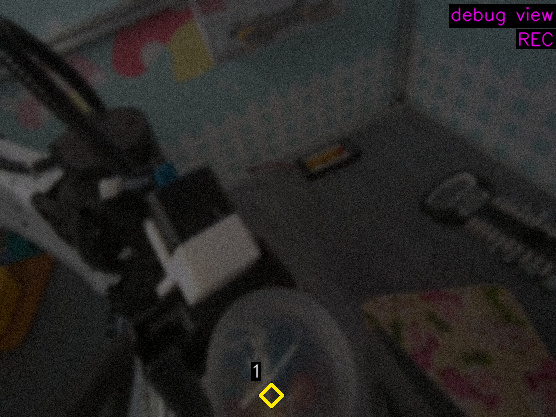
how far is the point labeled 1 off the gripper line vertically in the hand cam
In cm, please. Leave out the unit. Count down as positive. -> 2.8
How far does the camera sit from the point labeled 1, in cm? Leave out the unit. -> 11.2
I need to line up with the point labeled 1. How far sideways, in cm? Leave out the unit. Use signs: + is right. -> 1.0
